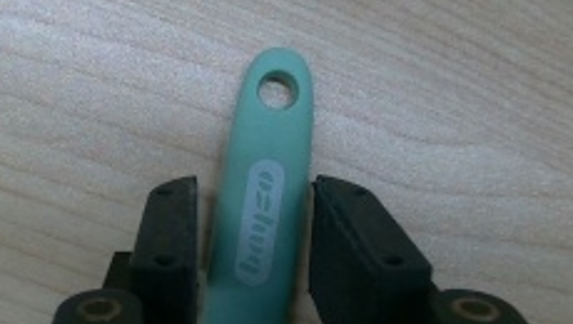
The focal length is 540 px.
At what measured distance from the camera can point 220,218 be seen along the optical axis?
9.0cm

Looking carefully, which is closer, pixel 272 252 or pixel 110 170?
pixel 272 252

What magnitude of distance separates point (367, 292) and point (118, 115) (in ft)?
0.21

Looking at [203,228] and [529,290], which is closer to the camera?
[203,228]

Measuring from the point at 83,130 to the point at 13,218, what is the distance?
0.02m

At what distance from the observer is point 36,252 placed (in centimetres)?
10.8

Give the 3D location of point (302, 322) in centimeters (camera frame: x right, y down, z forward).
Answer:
(0.3, 3.2, 10.8)

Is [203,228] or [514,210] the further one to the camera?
[514,210]

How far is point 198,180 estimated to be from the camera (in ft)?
0.37

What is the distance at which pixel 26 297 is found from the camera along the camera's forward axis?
10.8 centimetres

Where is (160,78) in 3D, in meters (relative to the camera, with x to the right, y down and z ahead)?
(-0.027, -0.017, 0.112)

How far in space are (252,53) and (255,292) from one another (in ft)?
0.17

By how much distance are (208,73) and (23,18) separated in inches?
1.58

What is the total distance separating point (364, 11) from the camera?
0.12 meters

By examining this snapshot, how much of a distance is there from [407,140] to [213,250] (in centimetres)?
5.1

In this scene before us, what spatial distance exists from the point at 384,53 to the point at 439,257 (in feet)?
0.15

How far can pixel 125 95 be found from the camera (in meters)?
0.11

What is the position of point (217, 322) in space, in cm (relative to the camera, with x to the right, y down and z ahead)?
(-1.2, 2.7, 8.9)

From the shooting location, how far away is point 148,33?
0.11m

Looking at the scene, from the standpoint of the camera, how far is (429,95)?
120mm

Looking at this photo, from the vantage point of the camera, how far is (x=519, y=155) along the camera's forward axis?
0.403ft
